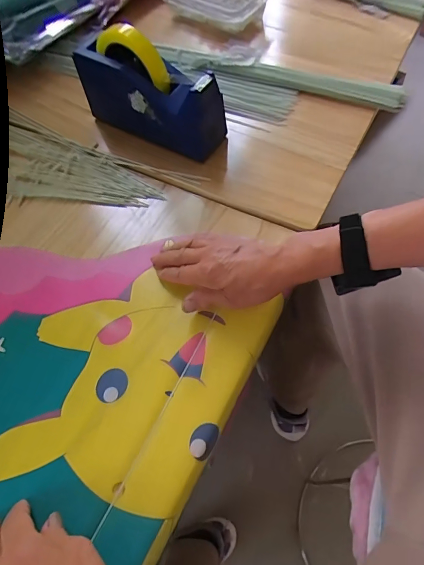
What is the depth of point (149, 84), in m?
0.494
